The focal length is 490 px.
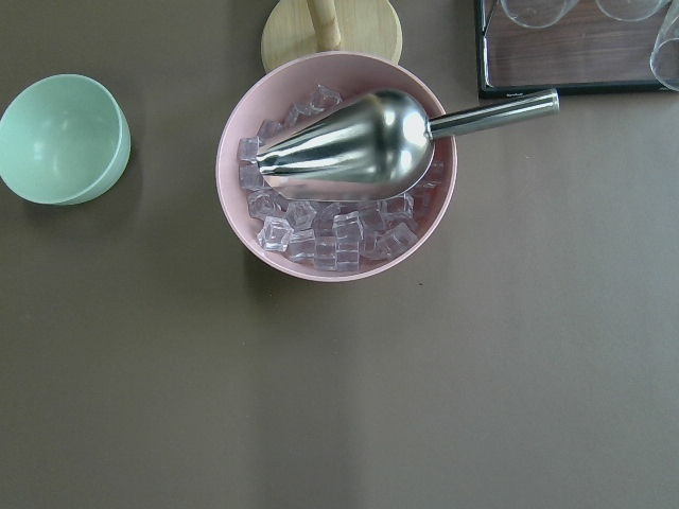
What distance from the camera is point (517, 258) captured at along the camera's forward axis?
0.464 m

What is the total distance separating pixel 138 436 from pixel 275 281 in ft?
0.651

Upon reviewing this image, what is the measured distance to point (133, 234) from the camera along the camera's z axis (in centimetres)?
51.0

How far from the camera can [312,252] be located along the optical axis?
0.433 m

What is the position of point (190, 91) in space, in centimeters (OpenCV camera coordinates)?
(-16.3, -17.5, 53.2)

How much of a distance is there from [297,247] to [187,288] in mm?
138

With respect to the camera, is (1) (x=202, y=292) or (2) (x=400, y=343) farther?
(1) (x=202, y=292)

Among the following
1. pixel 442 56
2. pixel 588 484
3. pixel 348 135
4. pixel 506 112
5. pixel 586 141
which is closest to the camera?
pixel 506 112

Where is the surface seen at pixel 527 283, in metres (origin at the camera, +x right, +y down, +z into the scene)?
(0.175, 0.029, 0.459)

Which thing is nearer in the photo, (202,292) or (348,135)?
(348,135)

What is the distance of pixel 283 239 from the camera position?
1.409 ft

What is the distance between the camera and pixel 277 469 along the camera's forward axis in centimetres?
45.4

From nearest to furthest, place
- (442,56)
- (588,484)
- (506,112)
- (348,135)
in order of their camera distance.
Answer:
(506,112) → (348,135) → (588,484) → (442,56)

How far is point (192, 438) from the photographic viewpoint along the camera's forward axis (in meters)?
0.467

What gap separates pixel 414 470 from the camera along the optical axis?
1.446 ft

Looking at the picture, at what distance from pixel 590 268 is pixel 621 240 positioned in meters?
0.040

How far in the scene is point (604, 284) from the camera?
1.479 ft

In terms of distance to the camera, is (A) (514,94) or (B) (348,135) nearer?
(B) (348,135)

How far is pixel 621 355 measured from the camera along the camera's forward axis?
439mm

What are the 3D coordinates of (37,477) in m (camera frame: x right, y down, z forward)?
(-0.296, 0.220, 0.476)

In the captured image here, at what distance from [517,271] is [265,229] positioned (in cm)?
23.7

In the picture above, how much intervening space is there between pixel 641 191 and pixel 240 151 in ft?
1.229

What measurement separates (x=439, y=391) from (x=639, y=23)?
1.342 feet
